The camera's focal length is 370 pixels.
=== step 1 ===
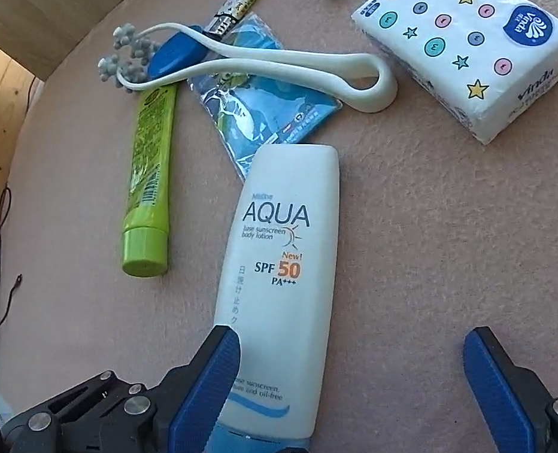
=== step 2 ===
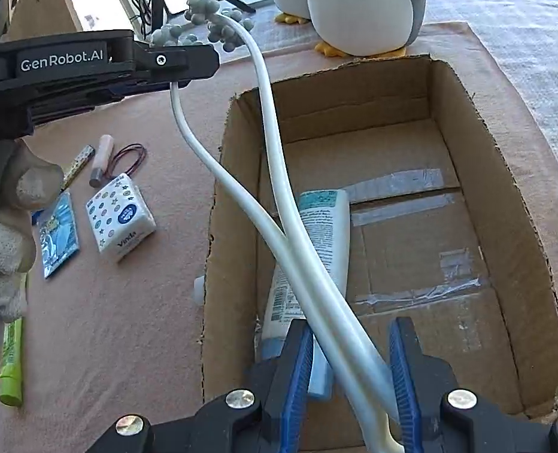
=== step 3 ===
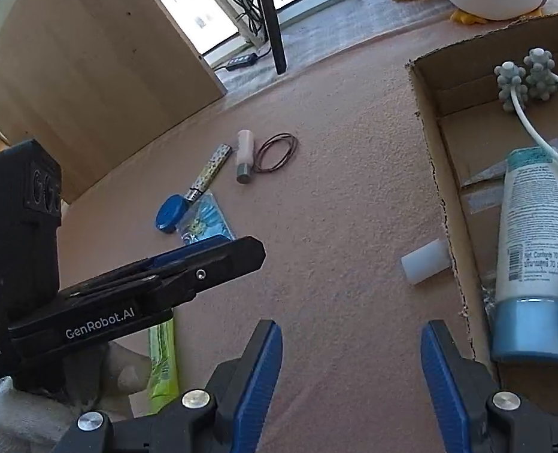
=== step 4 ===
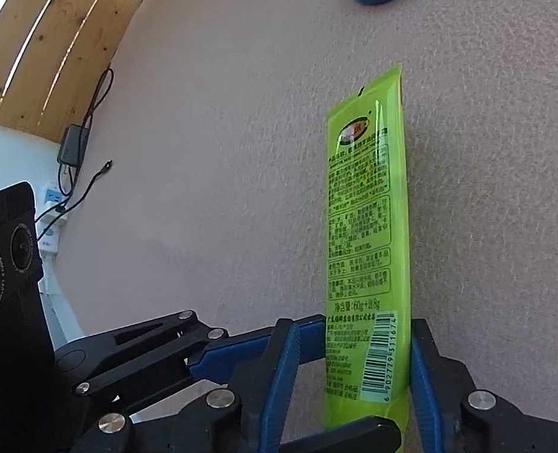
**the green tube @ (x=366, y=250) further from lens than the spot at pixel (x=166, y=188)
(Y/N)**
N.

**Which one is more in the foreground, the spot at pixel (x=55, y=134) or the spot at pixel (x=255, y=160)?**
The spot at pixel (x=255, y=160).

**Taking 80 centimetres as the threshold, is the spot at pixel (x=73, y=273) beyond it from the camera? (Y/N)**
N.

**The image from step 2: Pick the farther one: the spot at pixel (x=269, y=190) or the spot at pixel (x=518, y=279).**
The spot at pixel (x=269, y=190).

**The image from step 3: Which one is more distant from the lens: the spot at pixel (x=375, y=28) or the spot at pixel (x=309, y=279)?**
The spot at pixel (x=375, y=28).

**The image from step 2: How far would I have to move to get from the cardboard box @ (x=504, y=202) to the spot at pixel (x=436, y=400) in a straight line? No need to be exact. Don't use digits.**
Fifteen centimetres.

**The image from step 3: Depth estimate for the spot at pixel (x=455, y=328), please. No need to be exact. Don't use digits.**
Twenty centimetres.

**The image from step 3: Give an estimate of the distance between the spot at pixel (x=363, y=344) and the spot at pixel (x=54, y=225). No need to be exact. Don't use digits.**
Twenty-one centimetres.

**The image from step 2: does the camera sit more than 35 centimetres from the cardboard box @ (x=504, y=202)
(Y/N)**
N.

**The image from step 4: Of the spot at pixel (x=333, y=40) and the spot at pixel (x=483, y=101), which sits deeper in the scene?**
The spot at pixel (x=333, y=40).

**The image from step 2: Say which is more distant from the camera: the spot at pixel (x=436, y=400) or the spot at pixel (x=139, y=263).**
The spot at pixel (x=139, y=263).

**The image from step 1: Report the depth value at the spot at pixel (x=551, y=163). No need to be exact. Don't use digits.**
Ten centimetres.

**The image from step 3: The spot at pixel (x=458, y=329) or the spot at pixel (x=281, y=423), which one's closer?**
The spot at pixel (x=458, y=329).

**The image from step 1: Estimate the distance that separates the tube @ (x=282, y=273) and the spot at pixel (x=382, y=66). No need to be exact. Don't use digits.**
Nine centimetres.

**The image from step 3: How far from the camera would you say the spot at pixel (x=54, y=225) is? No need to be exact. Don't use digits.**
Twenty centimetres.

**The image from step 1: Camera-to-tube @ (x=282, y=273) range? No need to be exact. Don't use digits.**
Thirteen centimetres.

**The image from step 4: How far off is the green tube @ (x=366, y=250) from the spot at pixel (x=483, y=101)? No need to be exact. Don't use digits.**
Eight centimetres.

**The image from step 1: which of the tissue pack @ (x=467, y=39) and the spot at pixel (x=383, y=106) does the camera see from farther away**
The spot at pixel (x=383, y=106).

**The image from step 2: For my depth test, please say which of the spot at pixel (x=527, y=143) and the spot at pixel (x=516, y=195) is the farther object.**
The spot at pixel (x=527, y=143).

